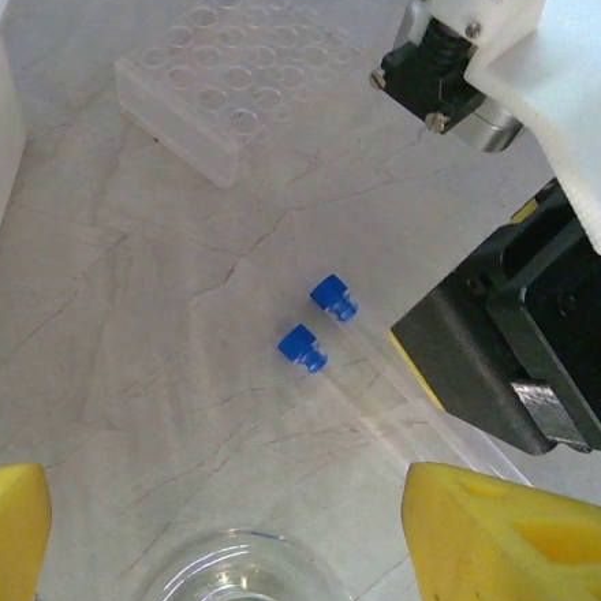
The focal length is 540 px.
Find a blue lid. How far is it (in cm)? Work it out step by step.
Pixel: (331, 294)
Endpoints: (320, 283), (353, 315)
Size in pixels = sqrt((353 - 320)^2 + (315 - 283)^2) = 46 px
True size: about 2.1 cm
Distance = focal length * true size / size in pixels = 540 * 2.1 / 46 = 24.7 cm
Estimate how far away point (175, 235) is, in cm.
26.2
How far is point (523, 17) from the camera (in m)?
0.112
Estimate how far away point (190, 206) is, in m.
0.269
